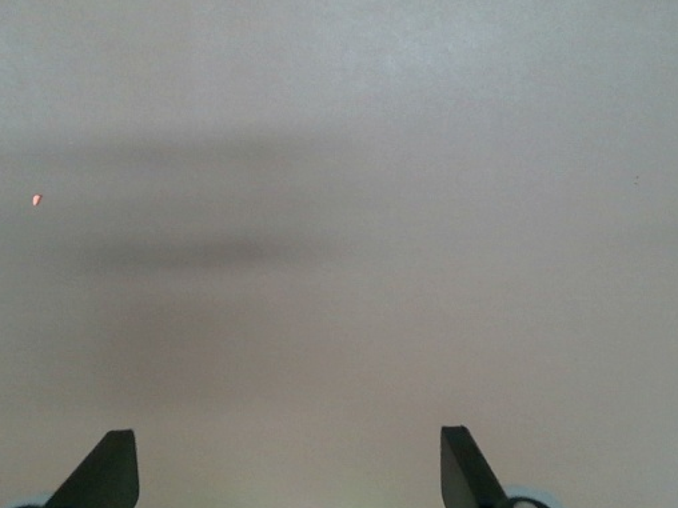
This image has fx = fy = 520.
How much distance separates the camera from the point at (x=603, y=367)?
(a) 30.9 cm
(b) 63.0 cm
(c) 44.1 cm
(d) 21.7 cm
b
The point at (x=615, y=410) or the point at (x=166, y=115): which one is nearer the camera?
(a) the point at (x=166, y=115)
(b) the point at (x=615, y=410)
a
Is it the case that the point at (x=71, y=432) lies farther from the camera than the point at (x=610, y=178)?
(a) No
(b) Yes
b
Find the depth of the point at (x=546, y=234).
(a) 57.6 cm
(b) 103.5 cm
a
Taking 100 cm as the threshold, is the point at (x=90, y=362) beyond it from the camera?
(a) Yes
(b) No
b
